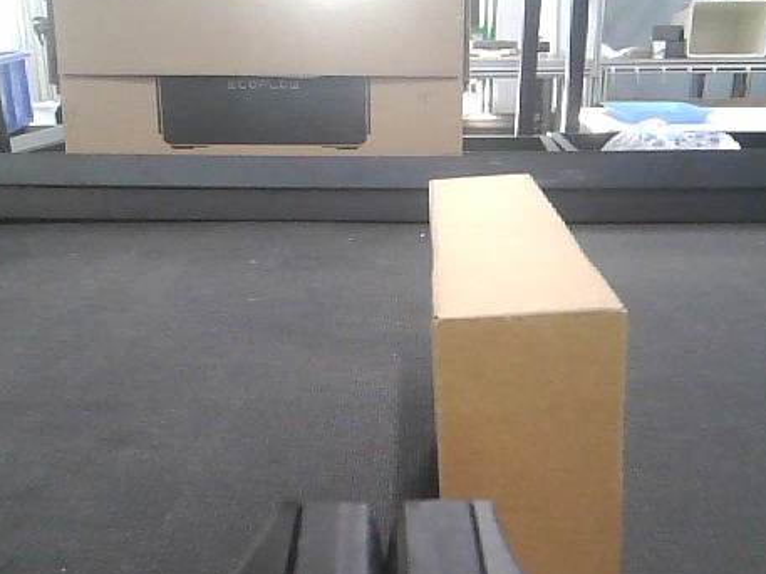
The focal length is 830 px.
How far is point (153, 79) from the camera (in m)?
0.98
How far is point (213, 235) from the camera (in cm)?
94.1
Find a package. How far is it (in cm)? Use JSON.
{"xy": [528, 321], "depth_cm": 23.0}
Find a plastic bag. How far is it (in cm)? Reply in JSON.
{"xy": [651, 136], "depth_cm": 168.1}
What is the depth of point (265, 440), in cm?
48.1
